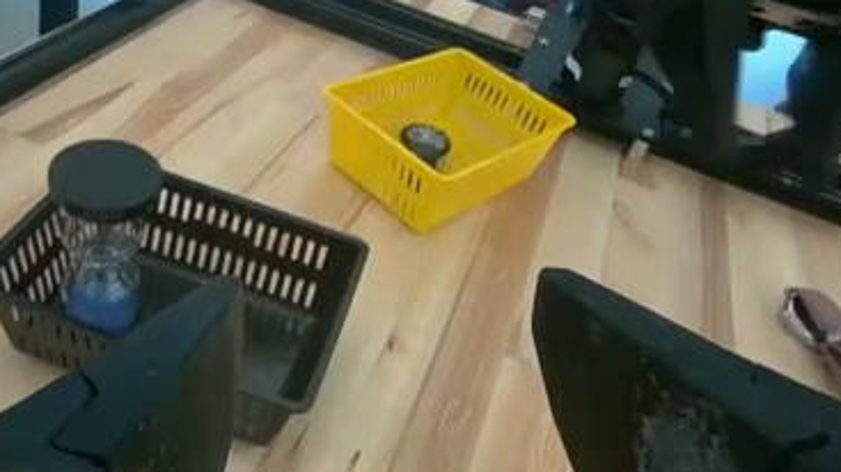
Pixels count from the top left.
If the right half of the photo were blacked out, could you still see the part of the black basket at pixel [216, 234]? yes
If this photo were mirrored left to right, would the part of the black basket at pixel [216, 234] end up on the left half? no
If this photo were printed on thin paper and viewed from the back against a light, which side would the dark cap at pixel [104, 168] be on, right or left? right
